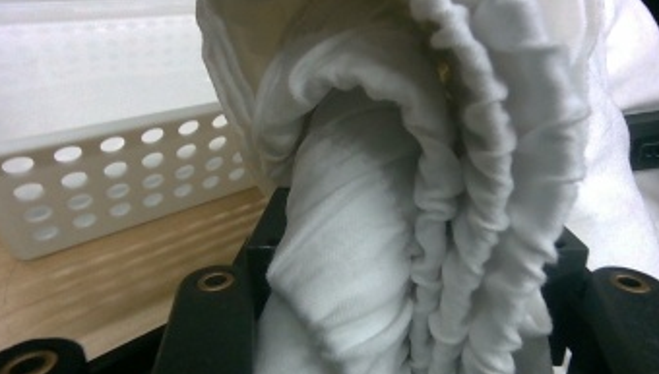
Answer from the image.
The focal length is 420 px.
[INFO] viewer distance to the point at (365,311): 6.9 centimeters.
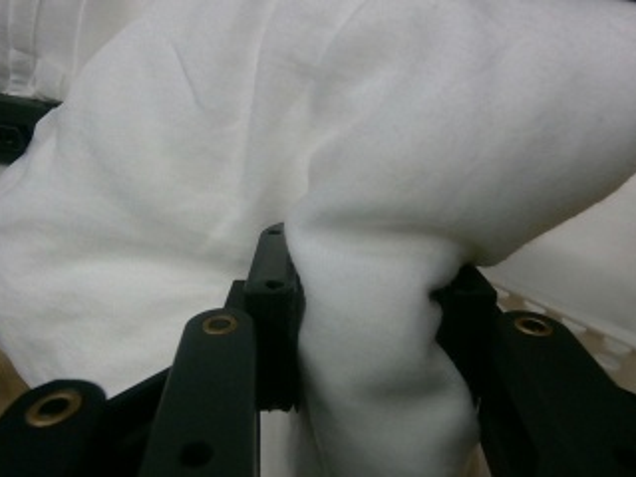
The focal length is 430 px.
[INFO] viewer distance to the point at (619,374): 17.8 centimeters.
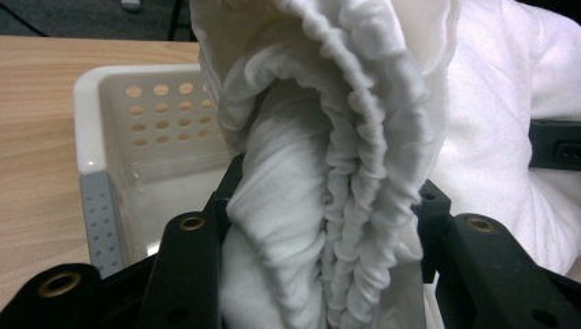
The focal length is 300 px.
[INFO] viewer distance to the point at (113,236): 11.4 centimeters.
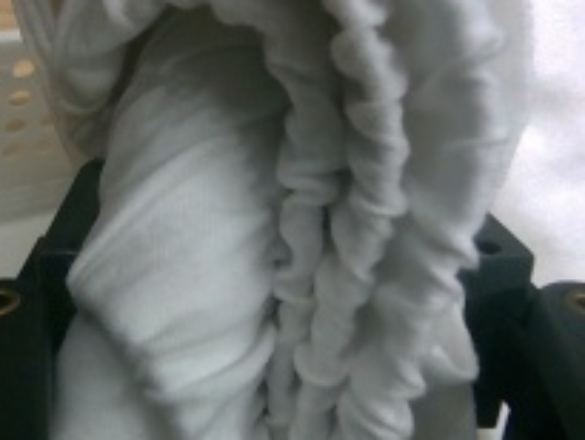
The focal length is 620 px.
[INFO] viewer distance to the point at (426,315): 6.6 centimeters.
